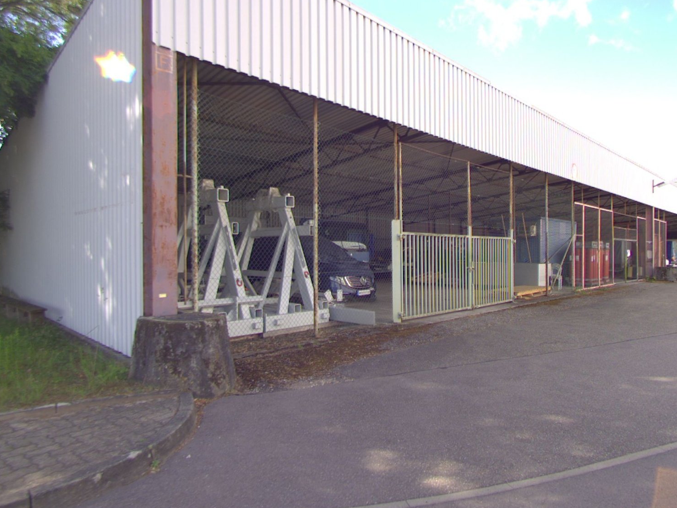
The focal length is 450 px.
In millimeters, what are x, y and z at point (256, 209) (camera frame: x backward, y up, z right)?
(-9892, 913, -1758)

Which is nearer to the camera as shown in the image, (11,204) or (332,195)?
(11,204)

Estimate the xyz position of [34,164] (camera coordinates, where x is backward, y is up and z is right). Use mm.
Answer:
(-10498, 1942, -6863)

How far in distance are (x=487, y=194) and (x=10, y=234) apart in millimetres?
22976

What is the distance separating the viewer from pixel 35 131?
10.4 m

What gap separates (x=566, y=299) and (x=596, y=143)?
6877 mm

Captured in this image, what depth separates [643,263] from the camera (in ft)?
79.1

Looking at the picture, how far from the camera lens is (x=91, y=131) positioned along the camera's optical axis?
24.5ft

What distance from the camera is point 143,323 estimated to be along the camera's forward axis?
199 inches

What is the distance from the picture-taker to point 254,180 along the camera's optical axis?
1772 cm

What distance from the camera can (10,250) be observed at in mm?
12991

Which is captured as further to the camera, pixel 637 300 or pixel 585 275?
pixel 585 275

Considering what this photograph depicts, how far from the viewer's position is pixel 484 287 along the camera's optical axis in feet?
38.0

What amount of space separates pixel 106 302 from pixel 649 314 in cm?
1160

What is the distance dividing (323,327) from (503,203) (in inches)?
1046

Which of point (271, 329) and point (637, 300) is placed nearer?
point (271, 329)

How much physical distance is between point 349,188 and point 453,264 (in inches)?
526

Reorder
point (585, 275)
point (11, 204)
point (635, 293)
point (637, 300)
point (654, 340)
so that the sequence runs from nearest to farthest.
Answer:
1. point (654, 340)
2. point (11, 204)
3. point (637, 300)
4. point (635, 293)
5. point (585, 275)

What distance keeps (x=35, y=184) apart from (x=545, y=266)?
15.3 metres

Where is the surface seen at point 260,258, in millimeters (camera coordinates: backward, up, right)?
(-12076, -112, -2068)

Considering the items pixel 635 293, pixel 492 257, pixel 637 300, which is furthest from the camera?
pixel 635 293

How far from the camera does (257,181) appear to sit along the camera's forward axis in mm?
19999

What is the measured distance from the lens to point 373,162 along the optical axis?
18.5 meters
